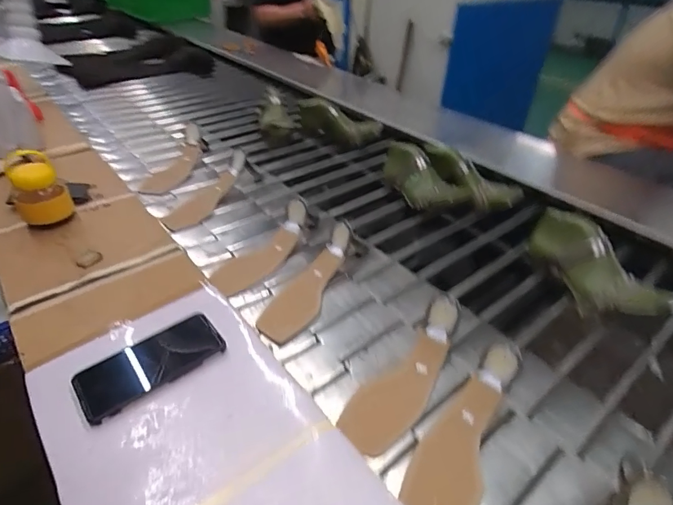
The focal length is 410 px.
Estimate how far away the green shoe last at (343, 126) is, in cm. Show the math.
Opposite edges: (298, 103), (379, 136)
Physical size across the line of sight ~ 23.8 cm
Size in the image = sqrt((379 - 298)**2 + (136 - 103)**2) = 87 px
Distance = focal length * physical size / size in the image = 410 * 23.8 / 87 = 112.2 cm
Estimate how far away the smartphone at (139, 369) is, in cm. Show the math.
Opposite edges: (79, 405), (215, 328)
Physical size across the line of sight ~ 19.0 cm
Size in the image = sqrt((215 - 79)**2 + (405 - 328)**2) = 156 px
Distance = focal length * physical size / size in the image = 410 * 19.0 / 156 = 49.9 cm
